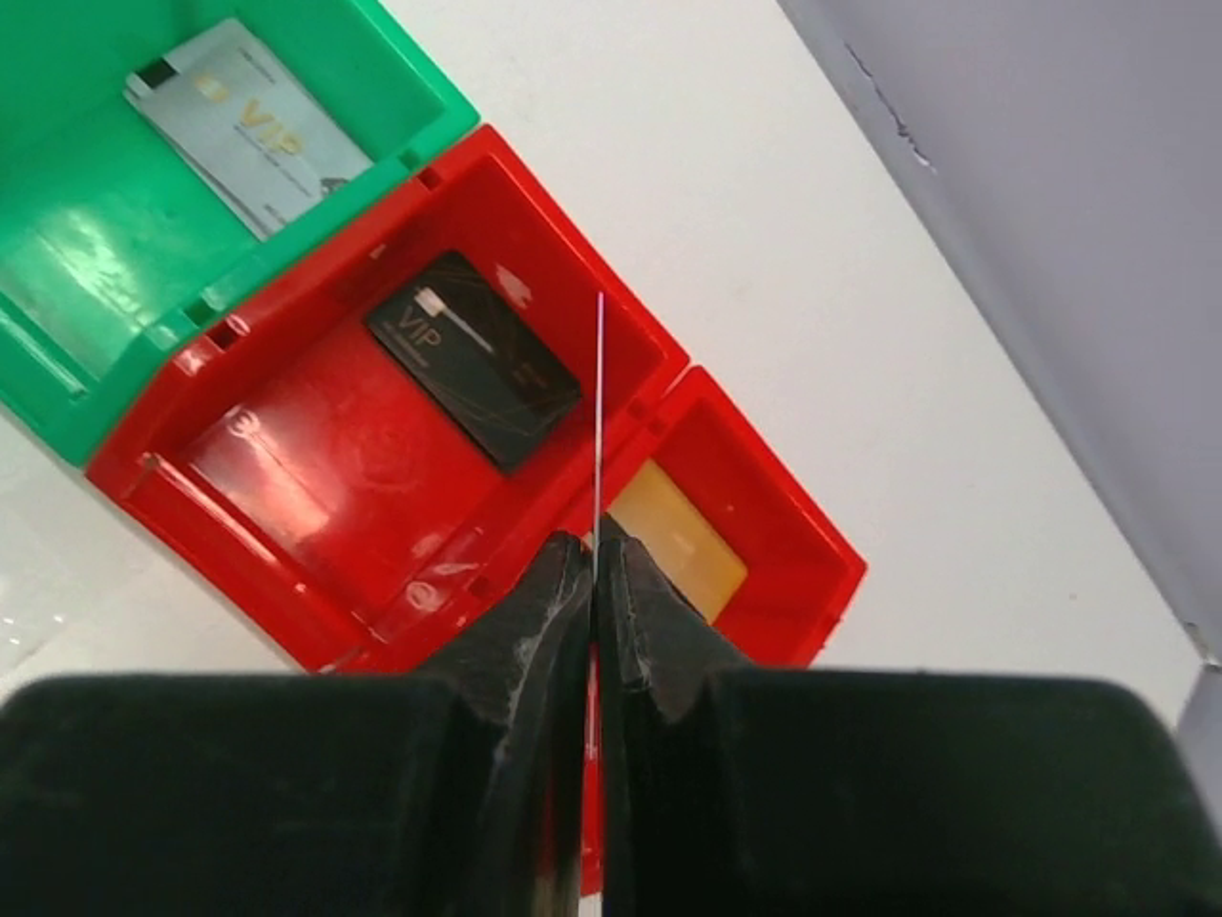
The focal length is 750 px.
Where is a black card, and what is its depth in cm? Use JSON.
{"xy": [447, 325], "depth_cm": 32.9}
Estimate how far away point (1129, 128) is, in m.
0.408
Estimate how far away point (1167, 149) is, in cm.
40.2
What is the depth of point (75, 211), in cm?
27.9
